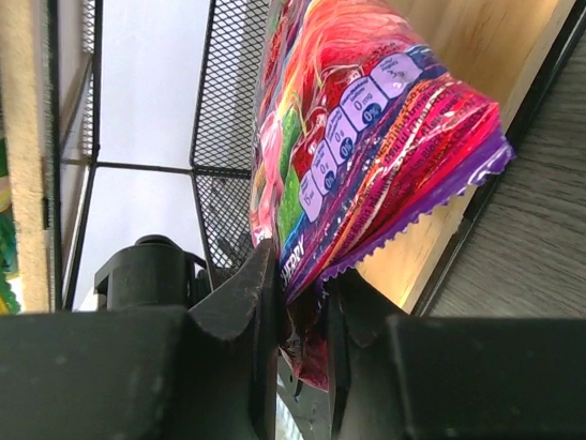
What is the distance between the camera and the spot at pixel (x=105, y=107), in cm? ~56.8 centimetres
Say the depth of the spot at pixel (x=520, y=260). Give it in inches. ~6.1 inches
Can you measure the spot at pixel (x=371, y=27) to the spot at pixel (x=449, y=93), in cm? ~3.2 centimetres
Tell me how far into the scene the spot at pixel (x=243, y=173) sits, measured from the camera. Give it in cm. ~29.5 centimetres
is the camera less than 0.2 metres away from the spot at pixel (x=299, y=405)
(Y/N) N
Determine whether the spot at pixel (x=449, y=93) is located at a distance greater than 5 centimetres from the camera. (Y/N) Y
